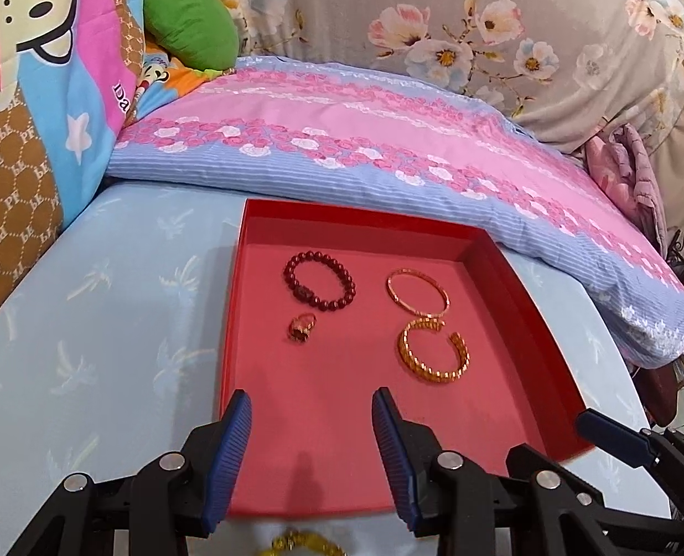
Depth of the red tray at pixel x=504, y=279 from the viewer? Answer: About 29.6 cm
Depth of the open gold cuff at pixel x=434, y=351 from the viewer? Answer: About 25.9 cm
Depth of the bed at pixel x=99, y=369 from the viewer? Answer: About 18.3 cm
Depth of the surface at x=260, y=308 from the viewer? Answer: About 25.2 cm
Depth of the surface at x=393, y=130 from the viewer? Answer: About 56.7 cm
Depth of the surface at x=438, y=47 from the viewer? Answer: About 87.3 cm
